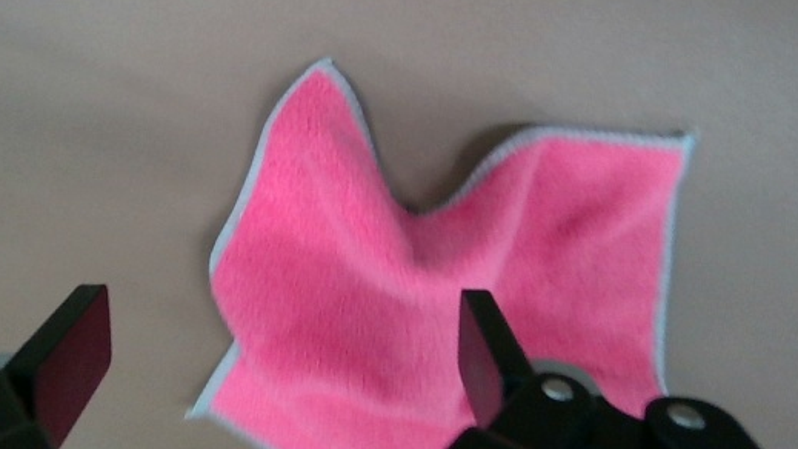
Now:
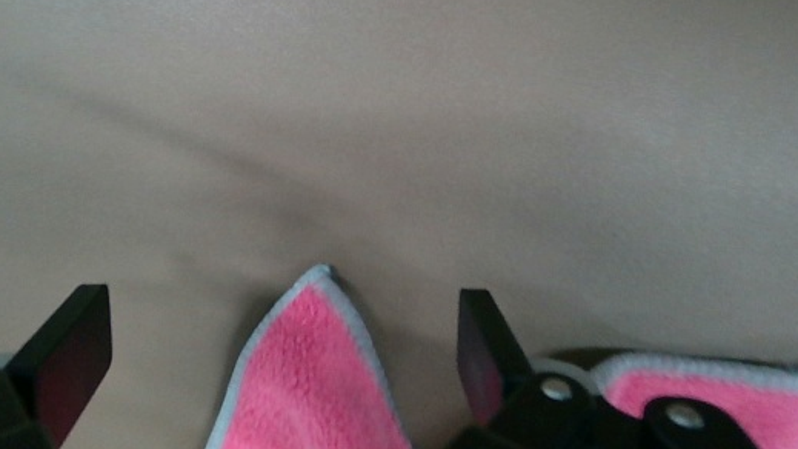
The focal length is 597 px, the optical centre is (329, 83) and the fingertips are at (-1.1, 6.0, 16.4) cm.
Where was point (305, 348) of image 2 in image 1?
[314, 108]
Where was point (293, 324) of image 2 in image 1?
[305, 94]
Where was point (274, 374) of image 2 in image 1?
[291, 130]
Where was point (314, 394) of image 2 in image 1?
[320, 139]
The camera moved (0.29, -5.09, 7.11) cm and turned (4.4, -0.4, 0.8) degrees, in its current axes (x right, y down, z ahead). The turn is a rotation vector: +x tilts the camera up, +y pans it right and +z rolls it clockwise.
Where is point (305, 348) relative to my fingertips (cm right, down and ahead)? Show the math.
In image 1: (314, 108)
Lens distortion: small
Corrected for the turn = (314, 108) rotated by (-4.4, 0.4, -0.8) degrees = (319, 154)
Disparity in y = 154 - 348 = -194 px
Pixels from centre = 154 - 83 = 71 px
Depth = (focal length × move down - pixels from centre × move ahead) / disparity = (597 × (-5.09) - 71 × 7.11) / (-194) = (-3038.73 - 504.81) / (-194) = -3543.54 / (-194) = 18.3 cm
Right of the camera = (x - centre x) × depth / focal length = (305 - 329) × 18.3 / 597 = -0.7 cm
Down from the camera = (y - centre y) × depth / focal length = (348 - 83) × 18.3 / 597 = 8.1 cm
Offset = (right, down, depth) - fingertips = (-0.7, 8.1, 18.3) - (-1.1, 6.0, 16.4) = (0.4, 2.1, 1.9) cm
If I closed now, would that point be between the fingertips? no
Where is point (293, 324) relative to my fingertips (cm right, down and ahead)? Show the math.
In image 1: (305, 94)
Lens distortion: small
Corrected for the turn = (305, 94) rotated by (-4.4, 0.4, -0.8) degrees = (310, 140)
Disparity in y = 140 - 324 = -184 px
Pixels from centre = 140 - 83 = 57 px
Depth = (focal length × move down - pixels from centre × move ahead) / disparity = (597 × (-5.09) - 57 × 7.11) / (-184) = (-3038.73 - 405.27) / (-184) = -3444 / (-184) = 18.7 cm
Right of the camera = (x - centre x) × depth / focal length = (293 - 329) × 18.7 / 597 = -1.1 cm
Down from the camera = (y - centre y) × depth / focal length = (324 - 83) × 18.7 / 597 = 7.5 cm
Offset = (right, down, depth) - fingertips = (-1.1, 7.5, 18.7) - (-1.1, 6.0, 16.4) = (0.0, 1.5, 2.3) cm
If I closed now, would that point be between the fingertips? no
